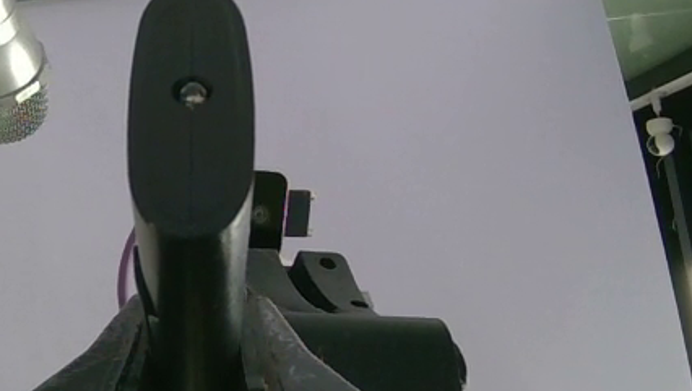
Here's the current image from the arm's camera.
Input: Find the real distance, not the image one, between the point at (439, 283) and the point at (595, 328). Use a full sentence.
Output: Between the point at (439, 283) and the point at (595, 328), the distance is 20.9cm.
Input: Estimate depth: the point at (546, 17). Tell me briefly.
Output: The point at (546, 17) lies at roughly 103.7cm from the camera.
Input: Is the point at (439, 283) or the point at (179, 236) the nearer one? Use a full sentence.
Output: The point at (439, 283) and the point at (179, 236) differ in depth, and the closer of them is the point at (179, 236).
Input: Need the closer of the point at (595, 328) and the point at (224, 190) to the camera. Use a full sentence.
Output: Looking at the point at (595, 328) and the point at (224, 190), what sits nearer the lens is the point at (224, 190).
Input: Work out how far the point at (491, 274) is from the camera's viewpoint. Use a full sentence.
Output: The distance from the camera to the point at (491, 274) is 95.4cm.
Input: Please give distance of the point at (515, 253) from the point at (491, 274). Use a full sentence.
Output: The distance separating the point at (515, 253) and the point at (491, 274) is roughly 4.3cm.
Input: Estimate how far from the lens the point at (515, 253) is. Use a full sentence.
Output: Along the camera's viewing axis, the point at (515, 253) is 96.6cm out.
